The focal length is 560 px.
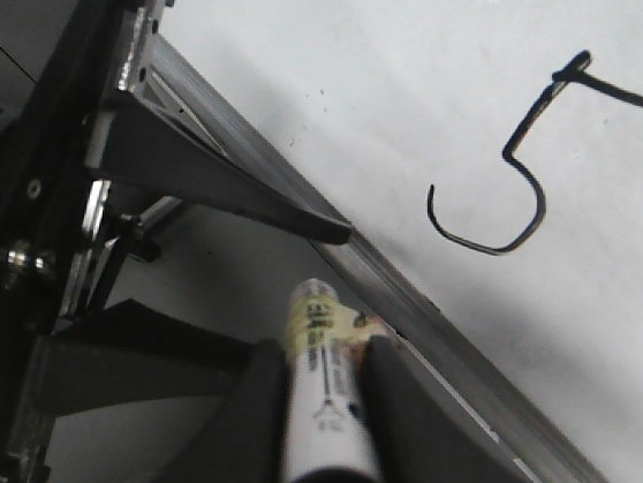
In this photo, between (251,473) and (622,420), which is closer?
(251,473)

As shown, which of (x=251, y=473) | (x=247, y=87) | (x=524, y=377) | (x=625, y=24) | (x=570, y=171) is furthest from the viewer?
(x=247, y=87)

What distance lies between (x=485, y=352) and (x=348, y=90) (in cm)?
12.2

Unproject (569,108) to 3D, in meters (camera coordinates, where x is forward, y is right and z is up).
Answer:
(0.181, 0.080, 0.043)

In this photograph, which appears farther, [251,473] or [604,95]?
[604,95]

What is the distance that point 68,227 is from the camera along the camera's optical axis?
16.2 centimetres

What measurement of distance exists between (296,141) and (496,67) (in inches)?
4.12

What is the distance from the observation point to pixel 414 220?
0.23 m

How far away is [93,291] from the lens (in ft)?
0.57

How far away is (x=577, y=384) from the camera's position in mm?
201

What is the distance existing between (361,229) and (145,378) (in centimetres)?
13.1

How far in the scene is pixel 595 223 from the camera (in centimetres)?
18.4

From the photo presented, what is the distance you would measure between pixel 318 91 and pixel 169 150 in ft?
0.36

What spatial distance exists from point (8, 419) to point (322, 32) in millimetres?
184

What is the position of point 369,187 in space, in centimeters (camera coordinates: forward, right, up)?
(24.5, 2.1, 2.4)

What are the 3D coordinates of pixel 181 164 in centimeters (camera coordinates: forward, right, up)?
(15.7, -3.9, 2.2)

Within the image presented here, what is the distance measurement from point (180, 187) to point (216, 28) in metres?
0.17

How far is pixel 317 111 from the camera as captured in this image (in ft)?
0.84

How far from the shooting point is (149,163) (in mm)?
157

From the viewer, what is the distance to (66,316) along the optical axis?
0.535ft

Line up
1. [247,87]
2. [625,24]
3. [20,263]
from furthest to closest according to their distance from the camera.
[247,87] → [625,24] → [20,263]

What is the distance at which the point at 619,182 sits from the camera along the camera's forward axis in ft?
0.58

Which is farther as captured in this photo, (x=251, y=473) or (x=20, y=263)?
(x=20, y=263)
